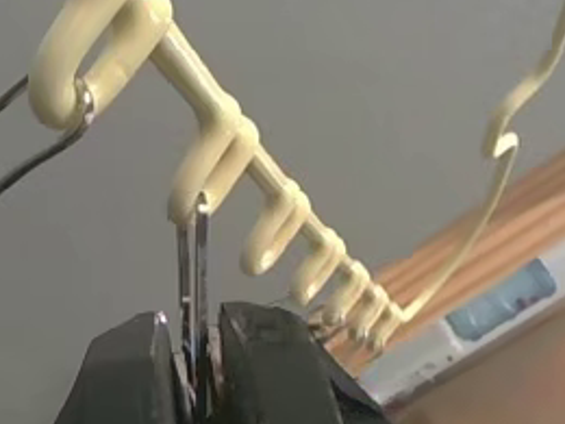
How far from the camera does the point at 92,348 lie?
0.295 ft

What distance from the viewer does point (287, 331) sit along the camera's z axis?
9.3 cm

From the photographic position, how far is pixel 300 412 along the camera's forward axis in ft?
0.253

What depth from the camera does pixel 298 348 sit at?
0.088m

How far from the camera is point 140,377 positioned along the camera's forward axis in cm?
8.3

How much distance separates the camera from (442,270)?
21.47 inches
